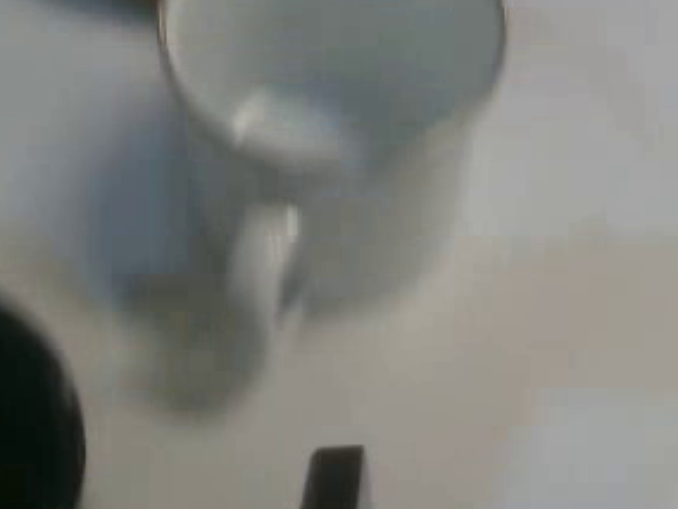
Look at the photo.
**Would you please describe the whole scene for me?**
This is a blurry close-up, looking down at a pale mug on a light-coloured surface, with the mug's top cut off by the upper edge of the photo. A soft shadow falls to the left of the mug. A dark rounded shape sits at the lower left, and a small dark tip, likely part of the gripper, pokes in from the bottom edge.

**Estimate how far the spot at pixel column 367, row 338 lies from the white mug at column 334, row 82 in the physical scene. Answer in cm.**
Roughly 7.6 centimetres in a straight line.

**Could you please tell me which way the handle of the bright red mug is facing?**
The mug is actually a pale white or grey rather than bright red, and its handle faces the bottom of the photo.

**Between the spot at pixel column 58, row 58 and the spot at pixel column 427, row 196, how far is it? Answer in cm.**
The distance is about 13.5 centimetres.

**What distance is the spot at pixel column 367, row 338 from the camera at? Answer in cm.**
About 39.5 centimetres.

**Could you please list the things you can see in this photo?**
I can see a pale mug with a handle, a light-coloured surface, a dark rounded shape at the left edge and a small dark tip at the bottom edge.

